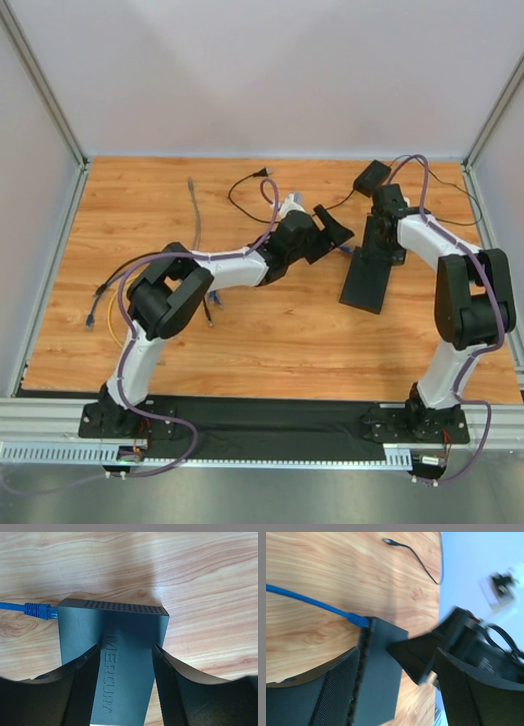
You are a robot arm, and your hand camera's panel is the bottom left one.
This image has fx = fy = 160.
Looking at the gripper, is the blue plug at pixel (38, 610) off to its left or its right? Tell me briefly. Confirmed: left.
